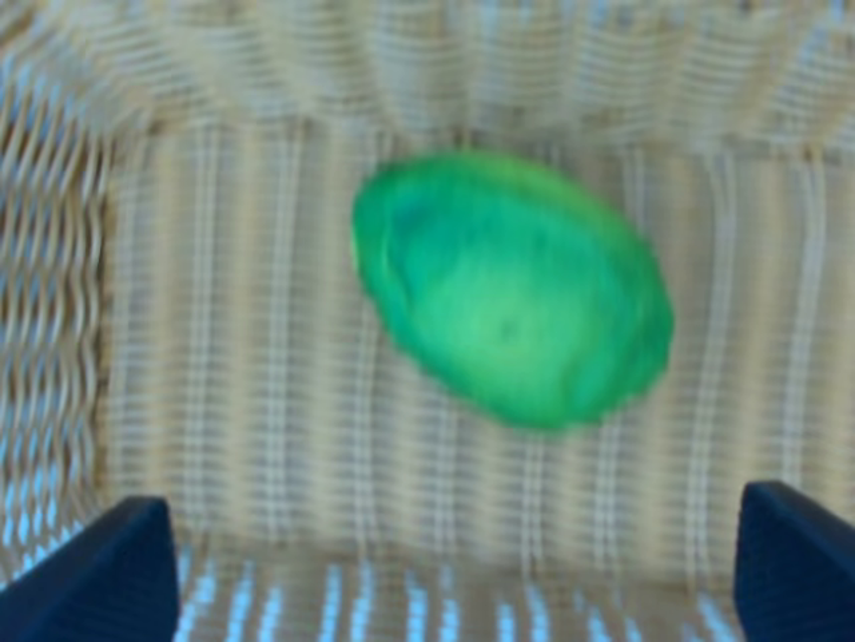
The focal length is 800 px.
Operator: If the gripper's fingertips can travel only 3 cm, is the green fruit at pixel (x=517, y=288) out of reach?
[a] Yes
[b] No
Robot: a
Operator: To end up at the green fruit at pixel (x=517, y=288), should the tan basket at pixel (x=197, y=353) be nudged left or right?
[a] left
[b] right
Robot: b
Operator: fingertips past the tan basket at pixel (x=197, y=353) after moving the gripper 10 cm forward?
[a] No
[b] Yes
Robot: a
